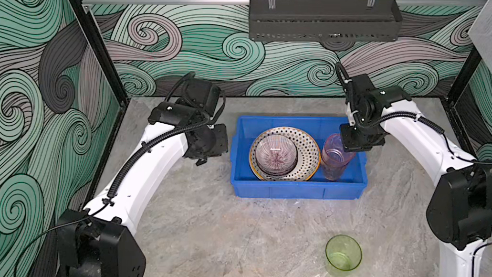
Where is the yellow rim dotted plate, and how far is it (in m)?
(308, 149), 1.037 m
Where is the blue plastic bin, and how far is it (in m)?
(249, 184), 0.968 m
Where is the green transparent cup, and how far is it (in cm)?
(344, 253), 87.1 cm
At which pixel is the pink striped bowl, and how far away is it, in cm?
(276, 154), 98.7 cm
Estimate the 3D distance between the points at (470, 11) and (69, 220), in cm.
112.0
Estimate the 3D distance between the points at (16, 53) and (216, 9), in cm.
50.7
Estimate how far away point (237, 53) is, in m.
1.141
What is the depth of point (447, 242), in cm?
55.6
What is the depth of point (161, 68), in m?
1.179
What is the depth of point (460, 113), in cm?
125.3
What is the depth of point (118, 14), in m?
1.024
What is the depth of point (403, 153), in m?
1.087
